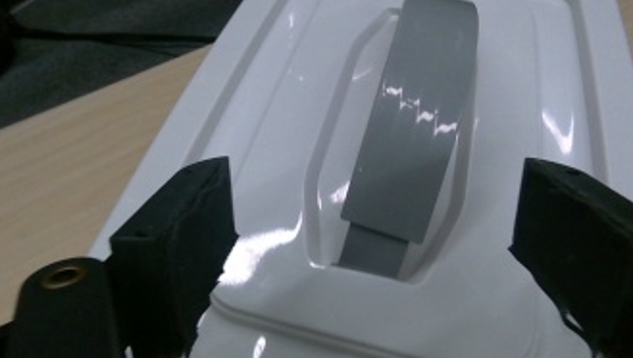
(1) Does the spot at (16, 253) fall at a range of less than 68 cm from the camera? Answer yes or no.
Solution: yes
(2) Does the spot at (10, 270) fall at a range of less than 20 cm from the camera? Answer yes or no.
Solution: no
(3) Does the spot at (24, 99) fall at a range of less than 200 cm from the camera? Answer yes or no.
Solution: yes
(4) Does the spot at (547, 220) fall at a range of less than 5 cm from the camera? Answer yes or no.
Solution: no
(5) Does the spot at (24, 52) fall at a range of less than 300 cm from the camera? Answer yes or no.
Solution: yes
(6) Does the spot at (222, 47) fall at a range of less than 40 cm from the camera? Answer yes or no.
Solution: yes
